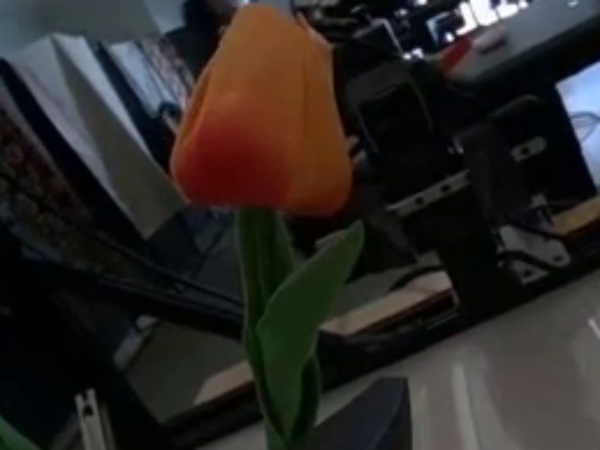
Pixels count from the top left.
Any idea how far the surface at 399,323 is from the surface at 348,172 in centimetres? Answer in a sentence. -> Measured in 3D, the distance from the surface at 399,323 to the surface at 348,172 is 60.3 cm.
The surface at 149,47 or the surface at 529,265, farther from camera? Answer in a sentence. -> Of the surface at 149,47 and the surface at 529,265, the one farther from the camera is the surface at 149,47.
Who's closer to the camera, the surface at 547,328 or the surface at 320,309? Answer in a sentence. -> Comparing the surface at 547,328 with the surface at 320,309, the nearer to the camera is the surface at 320,309.
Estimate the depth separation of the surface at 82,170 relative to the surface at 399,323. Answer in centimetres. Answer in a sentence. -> The front-to-back separation from the surface at 399,323 back to the surface at 82,170 is 371.2 cm.
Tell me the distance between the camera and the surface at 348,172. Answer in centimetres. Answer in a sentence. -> The camera is separated from the surface at 348,172 by 15.6 cm.
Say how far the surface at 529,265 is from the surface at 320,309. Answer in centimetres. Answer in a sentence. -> The direct distance between the surface at 529,265 and the surface at 320,309 works out to 53.4 cm.
